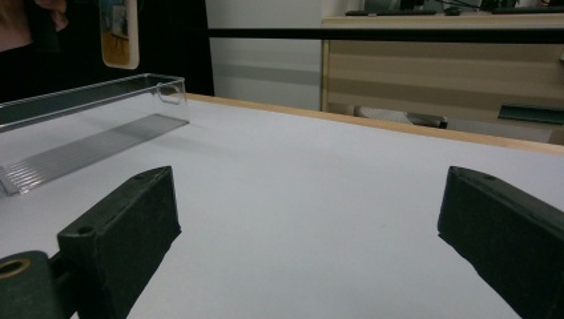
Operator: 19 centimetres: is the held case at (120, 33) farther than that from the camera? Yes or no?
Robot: yes
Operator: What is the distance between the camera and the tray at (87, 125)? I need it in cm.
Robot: Somewhere near 35.4 centimetres.
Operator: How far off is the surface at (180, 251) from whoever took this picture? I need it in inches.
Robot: About 8.8 inches.
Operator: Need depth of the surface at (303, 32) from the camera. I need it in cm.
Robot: The camera is 117.6 centimetres from the surface at (303, 32).
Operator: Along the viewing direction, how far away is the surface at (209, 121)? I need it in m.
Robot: It's roughly 0.488 metres from the lens.
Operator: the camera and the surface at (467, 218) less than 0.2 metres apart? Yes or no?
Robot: yes
